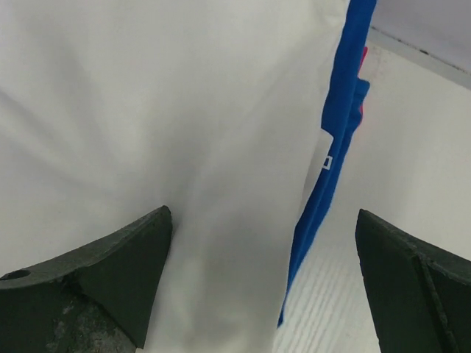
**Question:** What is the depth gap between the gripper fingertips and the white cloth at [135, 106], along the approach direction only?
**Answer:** Around 4.3cm

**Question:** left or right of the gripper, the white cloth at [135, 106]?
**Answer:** Left

